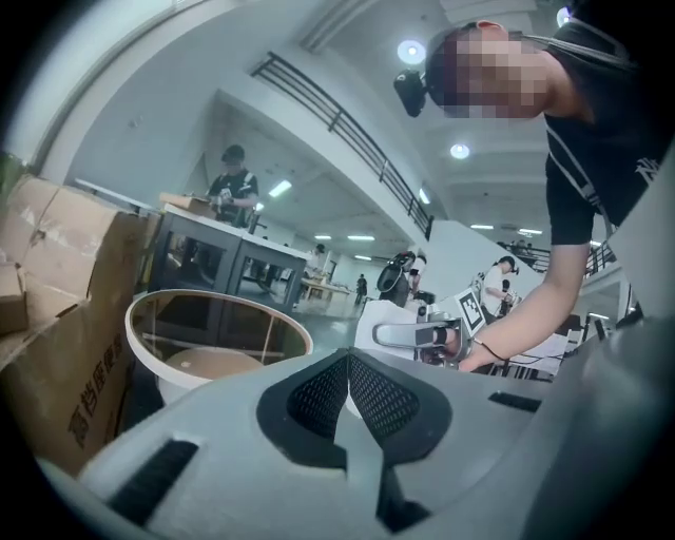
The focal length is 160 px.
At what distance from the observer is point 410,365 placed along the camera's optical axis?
0.081m

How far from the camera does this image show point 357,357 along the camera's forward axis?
96mm

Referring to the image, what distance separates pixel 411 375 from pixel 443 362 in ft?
0.623

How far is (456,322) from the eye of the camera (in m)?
0.196

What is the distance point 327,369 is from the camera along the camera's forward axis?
86 mm

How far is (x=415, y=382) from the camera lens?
62 millimetres

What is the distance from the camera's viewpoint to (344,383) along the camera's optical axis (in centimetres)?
9.6

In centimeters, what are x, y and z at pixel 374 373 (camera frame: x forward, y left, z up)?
(7.8, -1.8, -5.7)

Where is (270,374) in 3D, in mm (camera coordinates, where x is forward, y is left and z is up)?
(70, 37, -54)

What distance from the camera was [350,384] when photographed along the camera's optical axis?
98 millimetres

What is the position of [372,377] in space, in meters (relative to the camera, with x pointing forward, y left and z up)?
(0.079, -0.017, -0.060)

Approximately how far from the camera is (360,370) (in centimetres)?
9.1

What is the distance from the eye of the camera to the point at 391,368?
7.7 centimetres

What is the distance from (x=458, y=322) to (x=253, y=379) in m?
0.249
